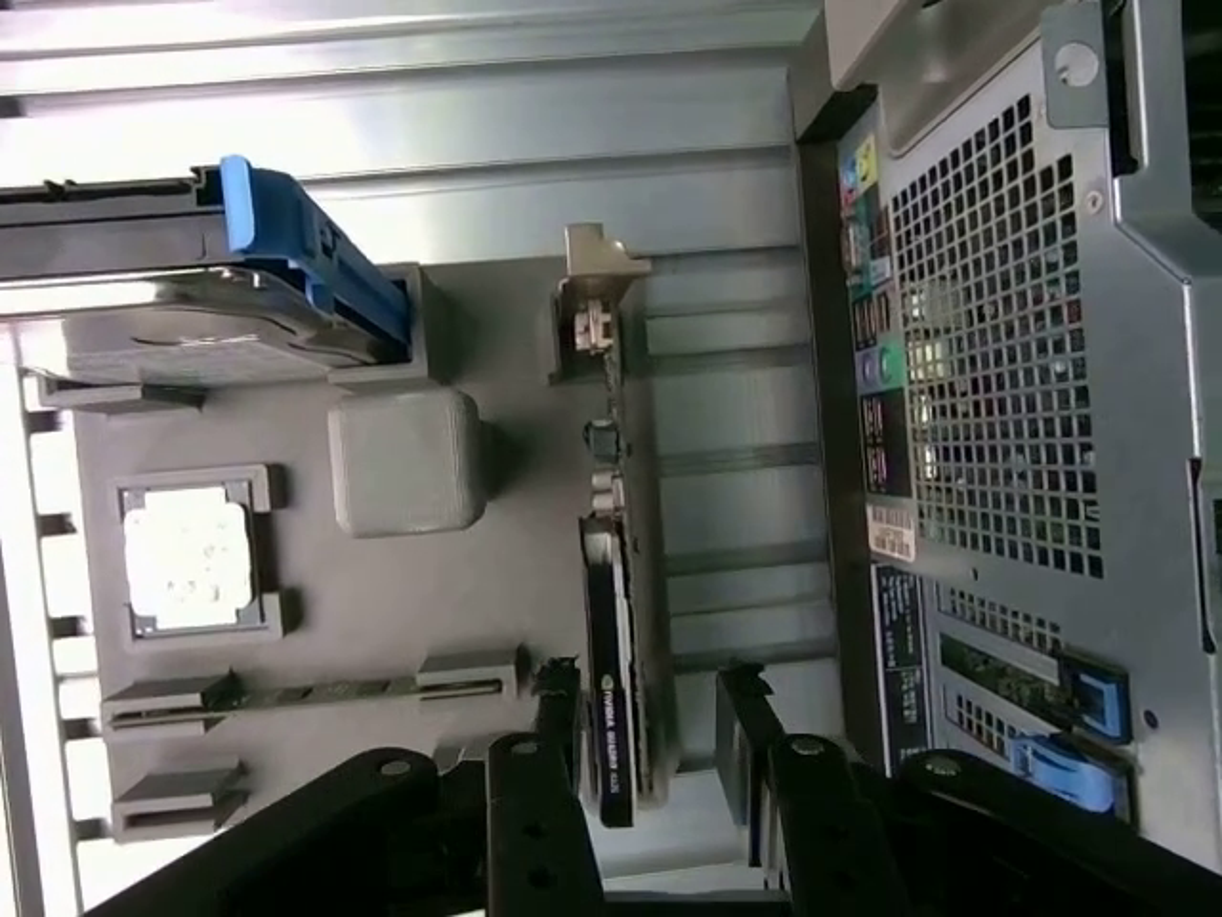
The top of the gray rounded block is 14.2 cm above the tabletop.
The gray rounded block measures 2.9 cm across.
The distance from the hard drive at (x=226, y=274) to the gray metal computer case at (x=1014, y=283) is 17.4 cm.
